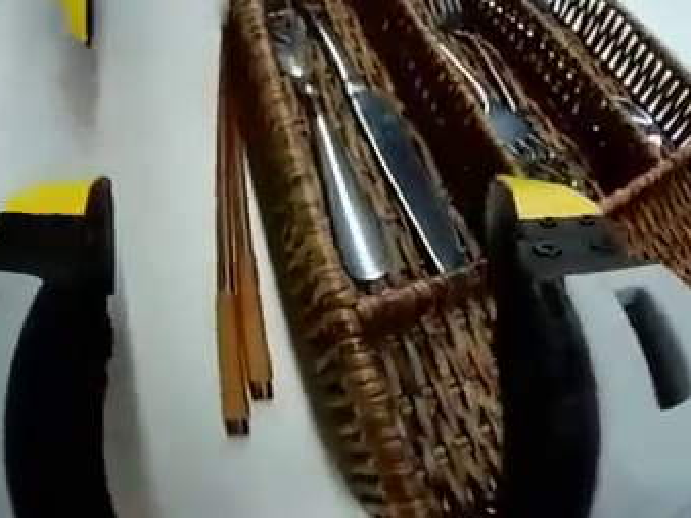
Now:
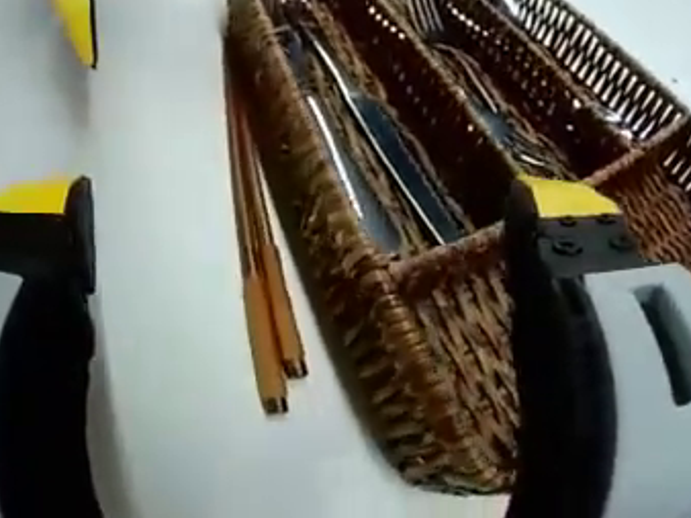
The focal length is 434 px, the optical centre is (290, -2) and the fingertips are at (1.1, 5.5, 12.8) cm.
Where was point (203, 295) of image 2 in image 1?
[184, 304]
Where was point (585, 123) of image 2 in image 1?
[611, 125]
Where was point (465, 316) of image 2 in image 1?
[455, 344]
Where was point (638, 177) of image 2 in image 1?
[665, 184]
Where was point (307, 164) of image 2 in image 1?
[284, 175]
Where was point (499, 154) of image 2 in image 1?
[504, 159]
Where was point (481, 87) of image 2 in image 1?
[500, 79]
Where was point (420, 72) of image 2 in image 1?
[428, 65]
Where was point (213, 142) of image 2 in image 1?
[205, 140]
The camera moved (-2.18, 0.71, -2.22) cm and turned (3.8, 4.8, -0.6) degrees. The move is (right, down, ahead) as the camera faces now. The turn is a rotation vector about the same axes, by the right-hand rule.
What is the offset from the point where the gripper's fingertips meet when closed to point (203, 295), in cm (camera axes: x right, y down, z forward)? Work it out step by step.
Match in image 1: (184, 304)
Lens distortion: too large to triangulate
Estimated depth ≈ 14.3 cm
Right of the camera ≈ -3.5 cm
Down from the camera ≈ 12.0 cm
From the fingertips = (right, down, depth) − fingertips = (-3.5, 12.0, 14.3) − (1.1, 5.5, 12.8) = (-4.6, 6.5, 1.5) cm
Is that point where the fingertips would close? no
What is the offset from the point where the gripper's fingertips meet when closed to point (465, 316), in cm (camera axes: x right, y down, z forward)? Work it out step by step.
Match in image 1: (455, 344)
Lens distortion: too large to triangulate
Estimated depth ≈ 13.4 cm
Right of the camera ≈ 7.3 cm
Down from the camera ≈ 13.3 cm
From the fingertips = (right, down, depth) − fingertips = (7.3, 13.3, 13.4) − (1.1, 5.5, 12.8) = (6.2, 7.8, 0.6) cm
Is that point where the fingertips would close? no
